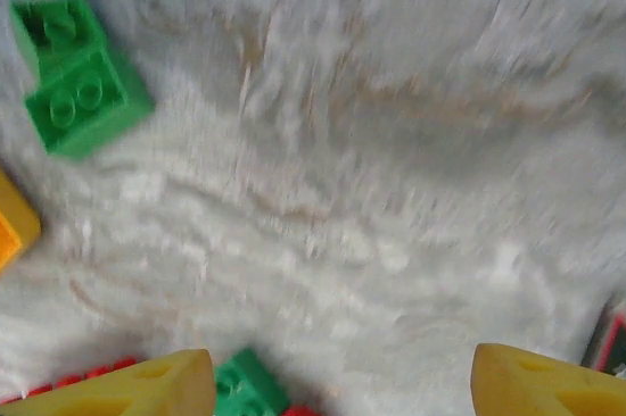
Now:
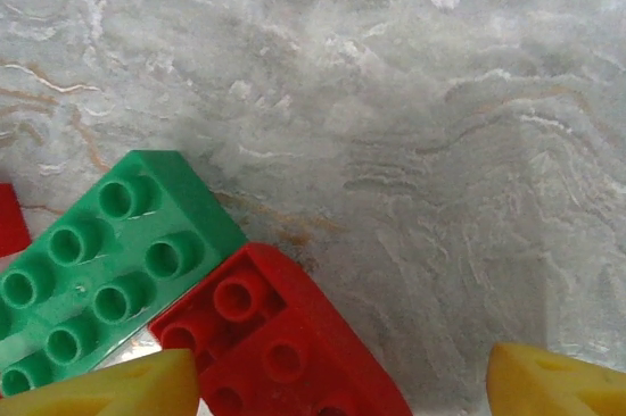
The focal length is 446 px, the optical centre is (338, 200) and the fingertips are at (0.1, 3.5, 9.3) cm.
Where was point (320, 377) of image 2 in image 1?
out of view
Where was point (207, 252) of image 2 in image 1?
[267, 411]
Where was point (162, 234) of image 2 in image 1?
[243, 403]
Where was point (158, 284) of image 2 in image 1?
out of view
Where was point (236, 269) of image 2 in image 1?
out of view
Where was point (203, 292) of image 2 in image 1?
out of view
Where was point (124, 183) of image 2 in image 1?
[226, 379]
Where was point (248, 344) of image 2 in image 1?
out of view
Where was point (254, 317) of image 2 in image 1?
out of view
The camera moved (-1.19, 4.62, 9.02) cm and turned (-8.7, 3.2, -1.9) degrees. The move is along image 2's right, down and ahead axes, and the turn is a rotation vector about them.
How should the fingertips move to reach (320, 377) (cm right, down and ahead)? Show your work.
Same point in image 1: out of view, so can't triangulate
Depth ≈ 9.0 cm
Right of the camera = (x - centre x) · depth / focal length = (320 - 338) · 9.0 / 446 = -0.4 cm
Down from the camera = (y - centre y) · depth / focal length = (377 - 200) · 9.0 / 446 = 3.6 cm
From the fingertips = (right, down, depth) - fingertips = (-0.4, 3.6, 9.0) - (0.1, 3.5, 9.3) = (-0.5, 0.1, -0.3) cm
Between the fingers? yes
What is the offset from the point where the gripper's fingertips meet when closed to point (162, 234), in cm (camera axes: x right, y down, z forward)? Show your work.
Same point in image 1: (243, 403)
Lens distortion: small
With the camera's turn undone = (243, 403) rotated by (8.7, -3.2, 1.9) degrees = (217, 325)
Parallax in y = 325 - 234 = 91 px
Pixels from centre = 325 - 200 = 125 px
Depth = (focal length · move down - pixels from centre · move ahead) / parallax = (446 · 4.62 - 125 · 9.02) / 91 = (2060.52 - 1127.5) / 91 = 933.02 / 91 = 10.3 cm
Right of the camera = (x - centre x) · depth / focal length = (162 - 338) · 10.3 / 446 = -4.1 cm
Down from the camera = (y - centre y) · depth / focal length = (234 - 200) · 10.3 / 446 = 0.8 cm
From the fingertips = (right, down, depth) - fingertips = (-4.1, 0.8, 10.3) - (0.1, 3.5, 9.3) = (-4.2, -2.7, 1.0) cm
Between the fingers? no
